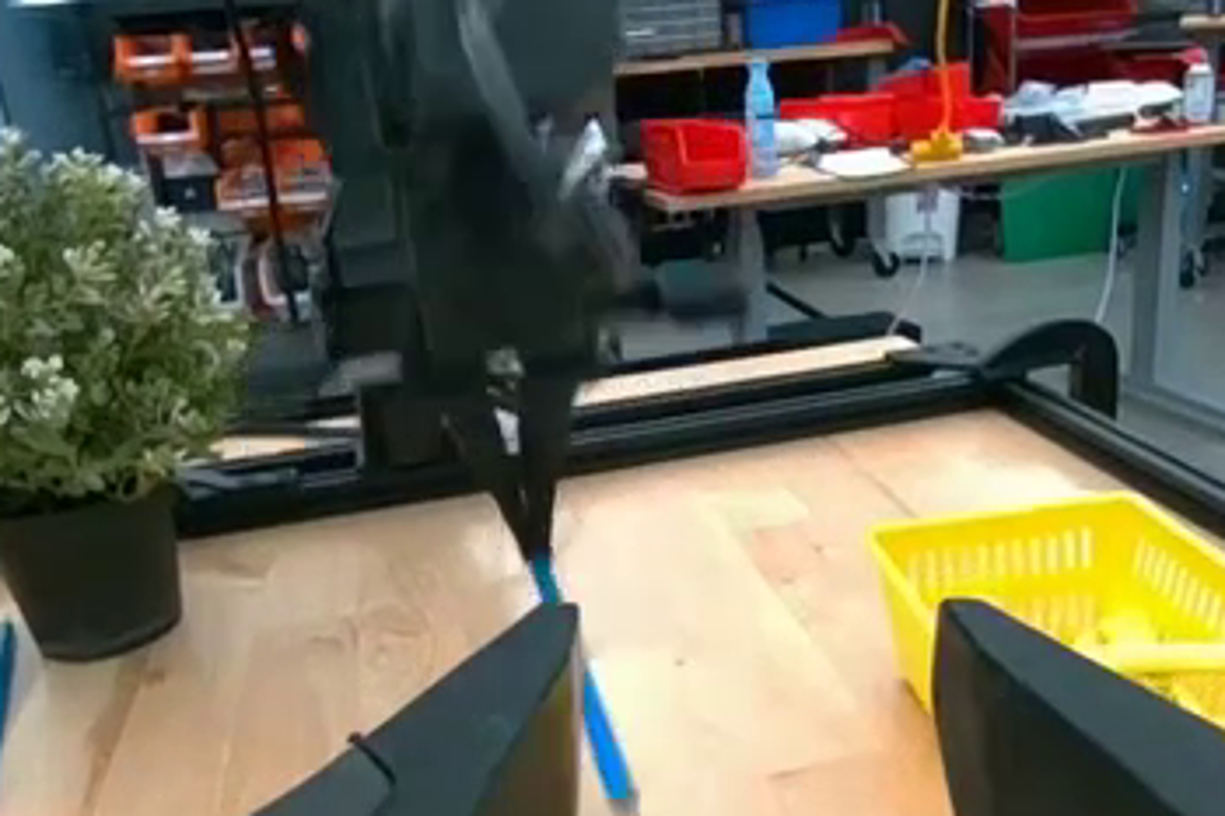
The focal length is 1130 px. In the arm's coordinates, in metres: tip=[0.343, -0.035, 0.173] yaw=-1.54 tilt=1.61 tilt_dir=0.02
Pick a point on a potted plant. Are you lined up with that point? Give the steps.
Potted plant: at (15, 330)
Spot straight below the gripper: below the image
Error right in the image ~ -0.263 m
Error up in the image ~ 0.335 m
Image right, in the arm's axes = (cos(yaw), sin(yaw)) = (cos(-1.54), sin(-1.54)) = (0.031, -1.000)
Image up, in the arm's axes = (-sin(yaw), cos(yaw)) = (1.000, 0.031)
Move = error right * image right + error up * image up = -0.263 * (0.031, -1.000) + 0.335 * (1.000, 0.031) = (0.327, 0.273) m
Goal = tip + move = (0.343, -0.035) + (0.327, 0.273) = (0.670, 0.238) m
Distance to move = sqrt(0.327**2 + 0.273**2) = 0.426 m
Lined up (within 0.02 m)? 0.426 >= 0.02, so no
